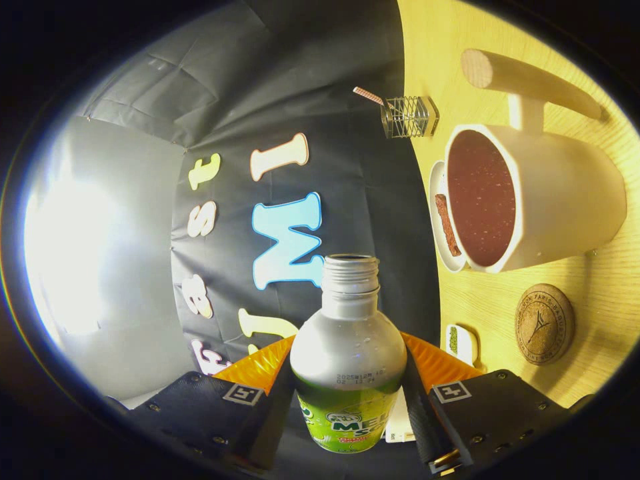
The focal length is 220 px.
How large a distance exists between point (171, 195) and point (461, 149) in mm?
1536

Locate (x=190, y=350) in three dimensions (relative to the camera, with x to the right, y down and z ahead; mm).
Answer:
(-792, 711, 953)

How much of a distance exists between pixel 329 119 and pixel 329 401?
95.3 centimetres

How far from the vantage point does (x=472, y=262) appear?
84 millimetres

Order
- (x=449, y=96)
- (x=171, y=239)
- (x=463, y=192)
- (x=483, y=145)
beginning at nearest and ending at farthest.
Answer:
(x=483, y=145) → (x=463, y=192) → (x=449, y=96) → (x=171, y=239)

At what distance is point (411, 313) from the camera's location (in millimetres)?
565

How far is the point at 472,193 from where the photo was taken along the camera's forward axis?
0.102 meters

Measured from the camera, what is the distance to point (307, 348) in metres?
0.096

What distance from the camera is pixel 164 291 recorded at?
3.456 ft

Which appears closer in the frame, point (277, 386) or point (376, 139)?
point (277, 386)

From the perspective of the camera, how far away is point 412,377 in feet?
0.258

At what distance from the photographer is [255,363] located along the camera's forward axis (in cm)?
9.7

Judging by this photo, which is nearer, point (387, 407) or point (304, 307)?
point (387, 407)

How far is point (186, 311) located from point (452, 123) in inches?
53.17

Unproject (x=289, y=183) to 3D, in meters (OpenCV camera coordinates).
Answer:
(-0.120, -0.244, 0.791)

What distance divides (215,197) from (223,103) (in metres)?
0.551

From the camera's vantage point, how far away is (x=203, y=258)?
3.046ft
